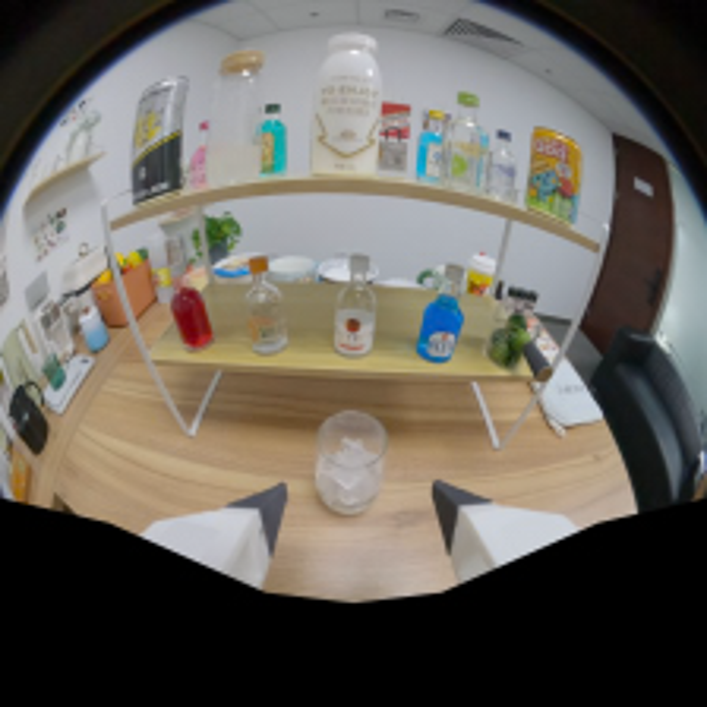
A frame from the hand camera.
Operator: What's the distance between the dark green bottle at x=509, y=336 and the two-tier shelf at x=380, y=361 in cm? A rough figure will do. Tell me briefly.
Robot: About 14 cm, straight-line.
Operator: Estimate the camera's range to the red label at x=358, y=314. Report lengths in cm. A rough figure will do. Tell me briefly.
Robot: 24 cm or so.
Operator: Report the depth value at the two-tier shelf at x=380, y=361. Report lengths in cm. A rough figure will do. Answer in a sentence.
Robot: It's 27 cm away.
